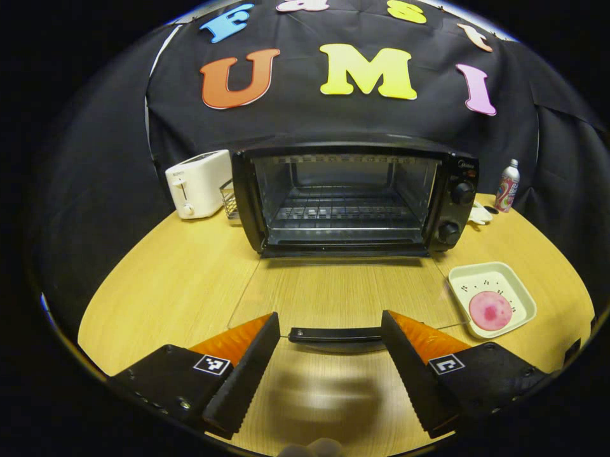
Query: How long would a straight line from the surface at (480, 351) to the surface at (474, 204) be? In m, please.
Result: 0.525
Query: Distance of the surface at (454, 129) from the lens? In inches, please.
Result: 19.9
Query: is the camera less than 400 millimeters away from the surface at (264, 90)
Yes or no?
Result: no
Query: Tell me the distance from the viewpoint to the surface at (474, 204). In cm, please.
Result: 39.8
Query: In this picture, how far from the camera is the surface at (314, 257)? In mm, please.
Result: 318
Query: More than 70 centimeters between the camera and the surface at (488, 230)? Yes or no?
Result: no
